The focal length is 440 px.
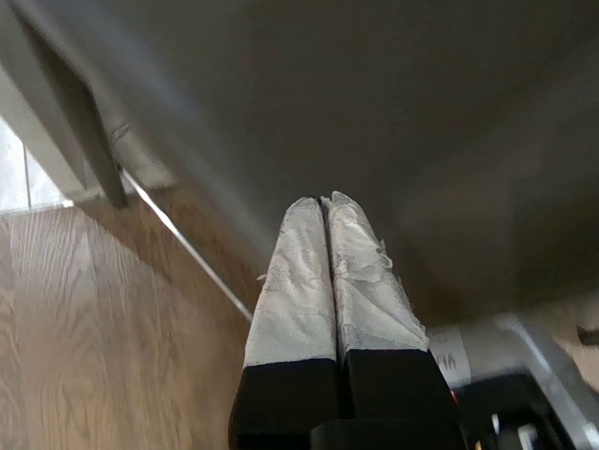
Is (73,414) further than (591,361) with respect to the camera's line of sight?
No

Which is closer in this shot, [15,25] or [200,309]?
[15,25]

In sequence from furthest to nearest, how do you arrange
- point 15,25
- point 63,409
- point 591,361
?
point 591,361 > point 63,409 > point 15,25

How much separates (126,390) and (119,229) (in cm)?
28.3

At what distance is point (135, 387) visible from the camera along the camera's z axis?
710 mm

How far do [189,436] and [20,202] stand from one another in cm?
51.0

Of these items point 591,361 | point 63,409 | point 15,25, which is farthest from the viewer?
point 591,361

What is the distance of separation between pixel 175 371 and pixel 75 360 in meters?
0.165

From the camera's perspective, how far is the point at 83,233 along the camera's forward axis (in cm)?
77.2

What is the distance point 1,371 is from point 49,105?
439mm

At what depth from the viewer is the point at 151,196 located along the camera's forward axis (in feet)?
2.631

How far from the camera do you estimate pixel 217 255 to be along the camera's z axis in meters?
0.805

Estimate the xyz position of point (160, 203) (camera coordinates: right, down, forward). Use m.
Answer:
(-0.261, -0.041, 0.810)

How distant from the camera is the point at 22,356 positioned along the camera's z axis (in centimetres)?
68.8

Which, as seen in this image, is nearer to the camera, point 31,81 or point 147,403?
point 31,81

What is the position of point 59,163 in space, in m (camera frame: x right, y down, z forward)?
(-0.387, -0.099, 0.686)

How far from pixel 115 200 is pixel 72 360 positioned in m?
0.286

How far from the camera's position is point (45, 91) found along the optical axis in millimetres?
526

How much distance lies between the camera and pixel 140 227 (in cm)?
79.5

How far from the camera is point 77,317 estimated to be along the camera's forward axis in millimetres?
724

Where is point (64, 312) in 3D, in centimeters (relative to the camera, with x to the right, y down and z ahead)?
(-40.2, 14.9, 72.2)

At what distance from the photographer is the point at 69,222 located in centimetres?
77.2

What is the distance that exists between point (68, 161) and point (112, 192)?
0.095 metres
